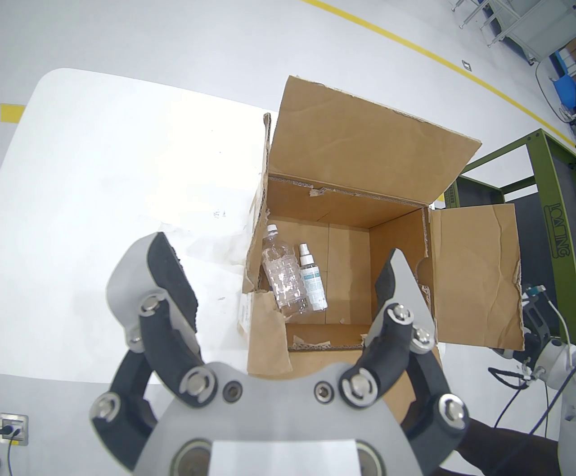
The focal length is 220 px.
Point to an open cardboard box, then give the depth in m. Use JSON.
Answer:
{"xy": [383, 153], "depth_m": 0.299}

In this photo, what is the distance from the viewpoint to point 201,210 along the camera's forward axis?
430 millimetres

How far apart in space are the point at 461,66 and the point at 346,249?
9.648 ft

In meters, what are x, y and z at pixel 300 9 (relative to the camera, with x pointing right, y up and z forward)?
(0.147, 1.736, 1.495)

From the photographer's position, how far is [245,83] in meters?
1.237

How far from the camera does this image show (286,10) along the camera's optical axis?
1.449m

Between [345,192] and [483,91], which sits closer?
[345,192]

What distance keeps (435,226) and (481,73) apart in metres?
3.223

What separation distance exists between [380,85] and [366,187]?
1749 millimetres

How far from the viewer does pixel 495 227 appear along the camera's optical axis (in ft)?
1.080

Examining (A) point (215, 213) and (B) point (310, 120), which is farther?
(A) point (215, 213)

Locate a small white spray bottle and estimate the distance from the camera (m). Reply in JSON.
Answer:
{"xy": [310, 280], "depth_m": 0.430}

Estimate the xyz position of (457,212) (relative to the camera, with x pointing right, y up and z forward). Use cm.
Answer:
(30.9, 5.0, 36.2)

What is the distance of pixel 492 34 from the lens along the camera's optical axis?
2.551m

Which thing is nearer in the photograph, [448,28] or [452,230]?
[452,230]

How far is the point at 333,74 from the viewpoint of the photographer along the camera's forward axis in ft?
4.764

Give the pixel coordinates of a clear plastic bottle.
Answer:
(283, 275)

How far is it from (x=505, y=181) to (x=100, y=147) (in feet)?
9.044

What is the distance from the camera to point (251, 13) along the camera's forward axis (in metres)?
1.353

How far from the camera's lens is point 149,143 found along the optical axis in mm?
425
